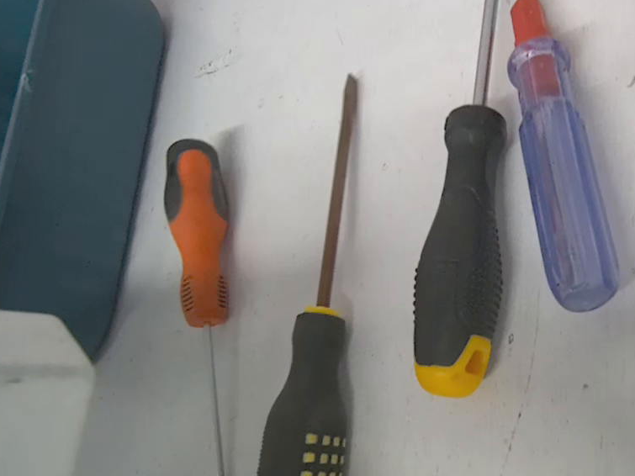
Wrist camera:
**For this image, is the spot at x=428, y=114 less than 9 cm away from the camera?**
no

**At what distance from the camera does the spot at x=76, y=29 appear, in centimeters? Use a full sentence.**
The camera is separated from the spot at x=76, y=29 by 33.5 cm.

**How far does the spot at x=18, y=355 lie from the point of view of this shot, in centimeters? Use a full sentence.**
From the viewpoint of this photo, the spot at x=18, y=355 is 12.5 cm away.

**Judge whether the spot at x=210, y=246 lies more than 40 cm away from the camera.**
no

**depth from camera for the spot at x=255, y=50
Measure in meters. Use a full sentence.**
Looking through the camera, the spot at x=255, y=50 is about 0.310 m away.

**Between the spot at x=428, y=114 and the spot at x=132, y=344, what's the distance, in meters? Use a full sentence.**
The estimated distance from the spot at x=132, y=344 to the spot at x=428, y=114 is 0.197 m.

